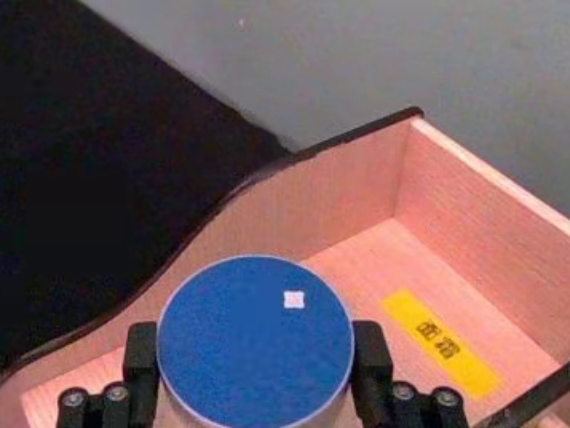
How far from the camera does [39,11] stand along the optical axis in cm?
62.4

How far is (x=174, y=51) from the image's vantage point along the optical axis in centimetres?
54.0

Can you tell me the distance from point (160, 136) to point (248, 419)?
0.357m

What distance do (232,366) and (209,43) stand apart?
38.4 centimetres

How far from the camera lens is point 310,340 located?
152mm

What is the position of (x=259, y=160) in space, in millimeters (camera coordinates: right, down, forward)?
(-19, -39, 455)

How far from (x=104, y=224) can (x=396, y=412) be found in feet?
0.987

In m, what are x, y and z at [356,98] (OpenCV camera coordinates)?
(0.044, -0.071, 0.386)

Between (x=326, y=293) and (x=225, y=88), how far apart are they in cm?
37.1

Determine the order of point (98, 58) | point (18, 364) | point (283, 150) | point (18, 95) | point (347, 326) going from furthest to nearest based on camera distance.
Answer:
point (98, 58) > point (18, 95) > point (283, 150) > point (18, 364) > point (347, 326)

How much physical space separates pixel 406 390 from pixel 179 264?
0.348 ft

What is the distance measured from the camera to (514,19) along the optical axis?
0.921ft

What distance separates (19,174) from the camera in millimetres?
437

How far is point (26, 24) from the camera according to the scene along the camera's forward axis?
0.603 m

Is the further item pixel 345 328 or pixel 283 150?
pixel 283 150

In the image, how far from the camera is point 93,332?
0.225 meters

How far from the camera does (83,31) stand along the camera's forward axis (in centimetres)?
59.2

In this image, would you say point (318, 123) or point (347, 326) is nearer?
point (347, 326)

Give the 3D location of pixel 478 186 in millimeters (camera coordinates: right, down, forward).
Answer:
(70, -11, 238)

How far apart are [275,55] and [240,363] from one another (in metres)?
0.316

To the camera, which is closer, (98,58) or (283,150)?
(283,150)

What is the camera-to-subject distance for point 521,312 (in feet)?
0.803

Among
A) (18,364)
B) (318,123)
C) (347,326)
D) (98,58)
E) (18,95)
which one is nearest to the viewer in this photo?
(347,326)
